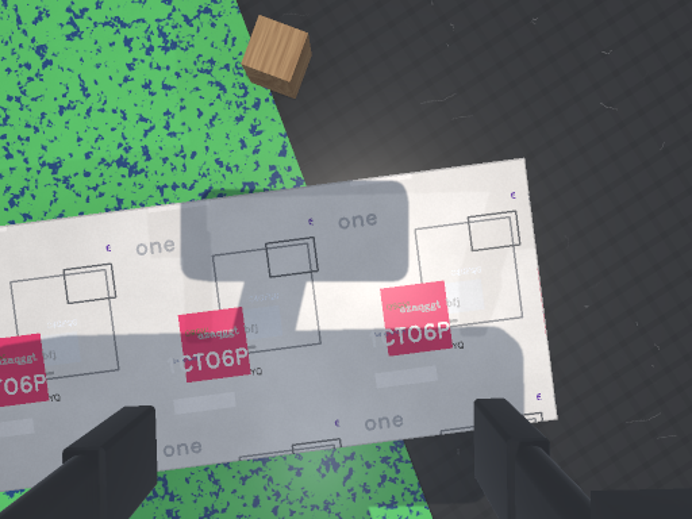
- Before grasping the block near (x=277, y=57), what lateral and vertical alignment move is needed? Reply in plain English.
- The gripper is lined up with the block near (x=277, y=57) once it moves 0.023 m left and 0.142 m up.
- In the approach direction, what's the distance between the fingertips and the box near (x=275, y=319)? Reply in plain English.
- Projected onto the approach axis, the distance from the fingertips to the box near (x=275, y=319) comes to 0.054 m.
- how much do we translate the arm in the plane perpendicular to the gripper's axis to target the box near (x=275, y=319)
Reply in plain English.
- Aiming the tool tip at the box near (x=275, y=319) without moving forward requires 0.019 m left and 0.026 m up.
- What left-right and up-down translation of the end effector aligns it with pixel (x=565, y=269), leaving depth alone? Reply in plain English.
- The in-plane displacement between the gripper axis and pixel (x=565, y=269) amounts to 0.122 m right and 0.043 m up.
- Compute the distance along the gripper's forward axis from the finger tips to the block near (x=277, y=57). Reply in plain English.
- To be level with the block near (x=277, y=57), the gripper must still advance 0.091 m.
